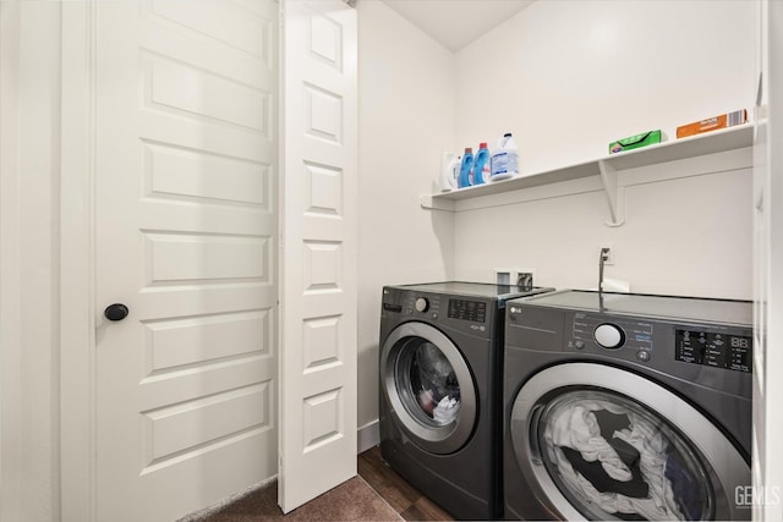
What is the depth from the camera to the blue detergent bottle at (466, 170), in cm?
186.7
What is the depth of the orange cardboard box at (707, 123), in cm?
110.2
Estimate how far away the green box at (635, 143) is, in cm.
126.5
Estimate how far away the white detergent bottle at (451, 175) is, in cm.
197.5
